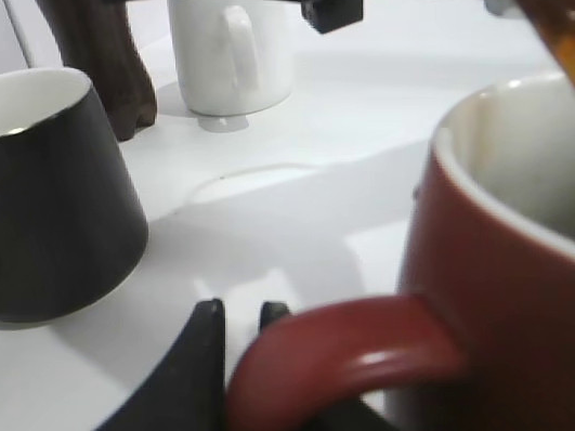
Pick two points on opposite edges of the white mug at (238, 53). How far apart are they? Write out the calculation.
Actual size ≈ 8.4 cm
Endpoints: (175, 58), (291, 50)
Size in pixels = √((291 - 175)² + (58 - 50)²) = 116 px
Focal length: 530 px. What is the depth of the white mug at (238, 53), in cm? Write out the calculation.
Distance = focal length × actual size / size in pixels = 530 × 8.4 / 116 = 38.4 cm
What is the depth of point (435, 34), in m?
0.465
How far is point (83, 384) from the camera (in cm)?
20.0
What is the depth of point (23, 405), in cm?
19.6
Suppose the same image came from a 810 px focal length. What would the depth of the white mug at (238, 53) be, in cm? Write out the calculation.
Distance = focal length × actual size / size in pixels = 810 × 8.4 / 116 = 58.7 cm
